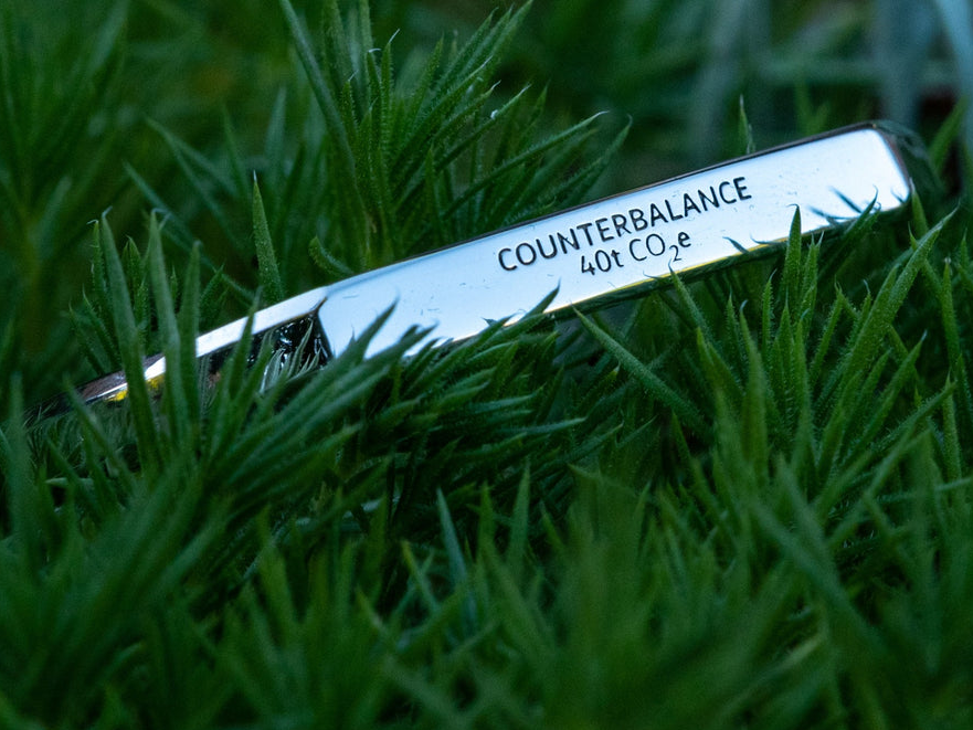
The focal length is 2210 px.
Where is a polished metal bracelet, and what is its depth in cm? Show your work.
Position in the image: (569, 254)
Edges: (84, 394), (900, 165)
Size in pixels = √((900 - 84)² + (394 - 165)²) = 848 px
True size ≈ 5.5 cm
Distance from the camera = focal length × true size / size in pixels = 2210 × 5.5 / 848 = 14.3 cm
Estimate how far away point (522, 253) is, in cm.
14.2
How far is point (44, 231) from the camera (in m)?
0.167
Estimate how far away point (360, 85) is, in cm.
14.4
